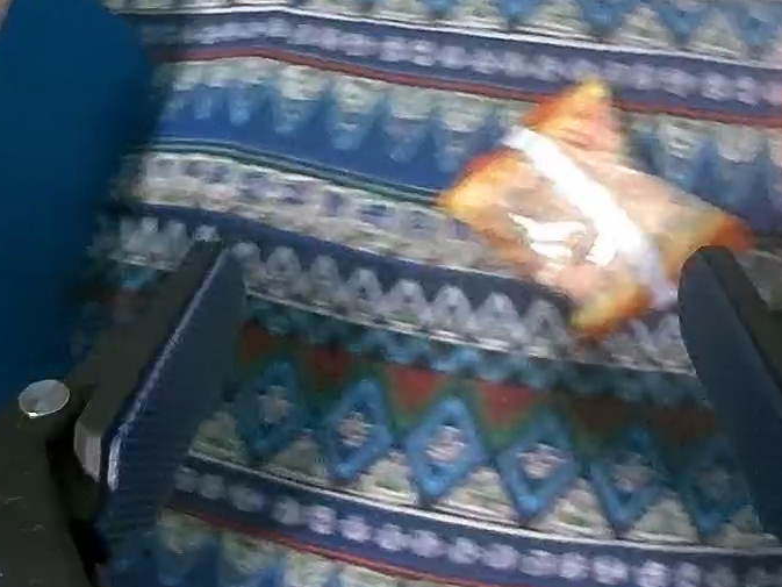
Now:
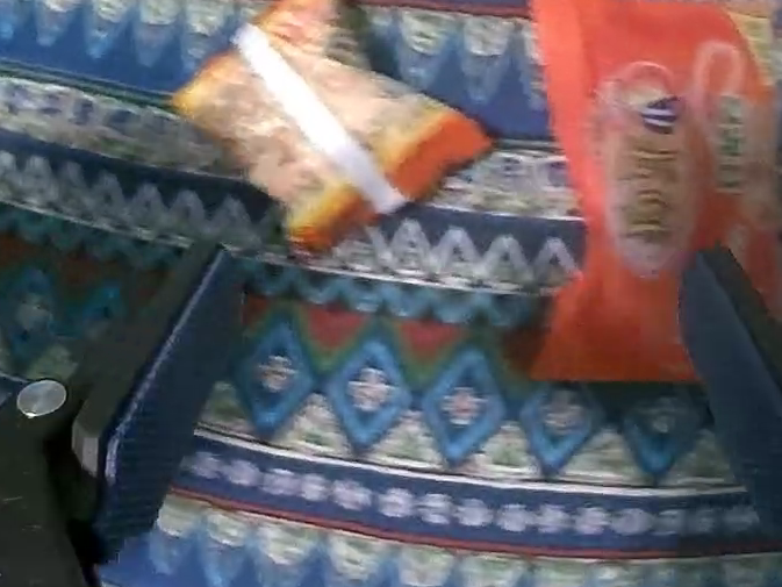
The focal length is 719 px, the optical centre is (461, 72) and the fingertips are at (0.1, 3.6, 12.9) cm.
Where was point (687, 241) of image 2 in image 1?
out of view
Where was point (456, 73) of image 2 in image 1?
[710, 178]
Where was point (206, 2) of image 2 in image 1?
[463, 101]
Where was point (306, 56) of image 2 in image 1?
[602, 163]
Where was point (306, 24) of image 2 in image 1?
[596, 132]
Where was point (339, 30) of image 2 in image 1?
[624, 138]
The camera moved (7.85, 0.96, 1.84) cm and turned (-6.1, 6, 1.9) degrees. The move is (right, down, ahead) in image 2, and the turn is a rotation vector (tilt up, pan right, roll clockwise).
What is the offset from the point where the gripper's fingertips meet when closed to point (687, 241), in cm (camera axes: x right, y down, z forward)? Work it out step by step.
In image 1: out of view, so can't triangulate
Depth by eye: about 23.2 cm
Right of the camera: about 7.7 cm
Down from the camera: about 5.8 cm
From the fingertips = (right, down, depth) - fingertips = (7.7, 5.8, 23.2) - (0.1, 3.6, 12.9) = (7.6, 2.2, 10.3) cm
Is that point where the fingertips would close? no
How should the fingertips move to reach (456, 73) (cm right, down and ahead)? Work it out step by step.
In image 1: (710, 178)
Lens distortion: too large to triangulate
Depth by eye: about 28.7 cm
Right of the camera = (x - centre x) * depth / focal length = (456 - 461) * 28.7 / 719 = -0.2 cm
Down from the camera = (y - centre y) * depth / focal length = (73 - 72) * 28.7 / 719 = 0.0 cm
From the fingertips = (right, down, depth) - fingertips = (-0.2, 0.0, 28.7) - (0.1, 3.6, 12.9) = (-0.3, -3.6, 15.8) cm
Is that point where the fingertips would close? no
